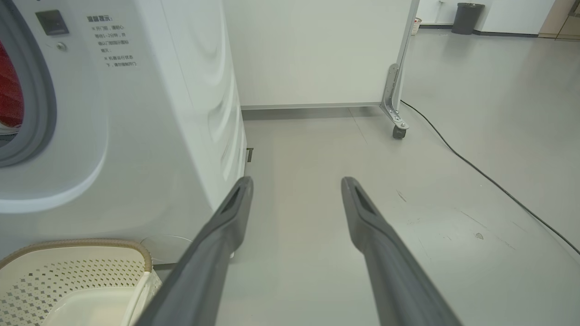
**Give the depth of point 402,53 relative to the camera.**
0.80 m

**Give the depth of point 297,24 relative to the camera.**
0.74 m

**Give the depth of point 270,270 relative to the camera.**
0.47 m

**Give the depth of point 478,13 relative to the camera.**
2.72 m

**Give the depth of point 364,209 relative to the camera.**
0.09 m

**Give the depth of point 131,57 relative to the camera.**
0.22 m

